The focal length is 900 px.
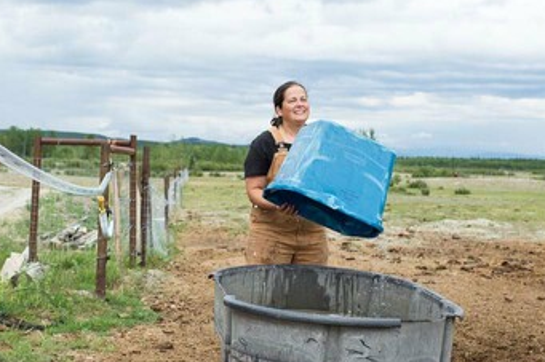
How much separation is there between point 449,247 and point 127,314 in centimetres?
694

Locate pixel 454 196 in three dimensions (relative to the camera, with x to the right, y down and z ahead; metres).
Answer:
(6.15, 0.54, 30.13)

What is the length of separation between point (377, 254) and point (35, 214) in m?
5.59

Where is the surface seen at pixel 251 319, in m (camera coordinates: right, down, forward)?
(-0.09, 0.60, 3.85)

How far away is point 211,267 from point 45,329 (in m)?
4.02

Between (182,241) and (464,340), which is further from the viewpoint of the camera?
(182,241)

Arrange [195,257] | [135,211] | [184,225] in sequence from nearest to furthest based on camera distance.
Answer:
[135,211], [195,257], [184,225]

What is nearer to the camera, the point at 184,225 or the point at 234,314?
the point at 234,314

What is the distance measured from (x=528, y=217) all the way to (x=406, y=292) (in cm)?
1571

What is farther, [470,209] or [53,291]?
[470,209]

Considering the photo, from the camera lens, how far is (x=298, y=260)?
518 centimetres

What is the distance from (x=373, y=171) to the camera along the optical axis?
4335mm

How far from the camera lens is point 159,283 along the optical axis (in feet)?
29.4

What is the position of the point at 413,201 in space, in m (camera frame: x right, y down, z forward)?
(4.15, 0.61, 26.36)

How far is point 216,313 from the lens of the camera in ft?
14.8

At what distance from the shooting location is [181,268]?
1019 centimetres

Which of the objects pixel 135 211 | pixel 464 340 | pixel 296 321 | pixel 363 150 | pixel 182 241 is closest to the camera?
pixel 296 321

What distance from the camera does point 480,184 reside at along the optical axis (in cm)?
4704

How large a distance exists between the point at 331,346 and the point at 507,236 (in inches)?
485

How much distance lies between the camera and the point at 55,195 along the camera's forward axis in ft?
70.2

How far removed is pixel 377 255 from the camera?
12.0m

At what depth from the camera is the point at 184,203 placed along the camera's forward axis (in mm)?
24329

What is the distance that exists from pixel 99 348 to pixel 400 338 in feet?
9.54
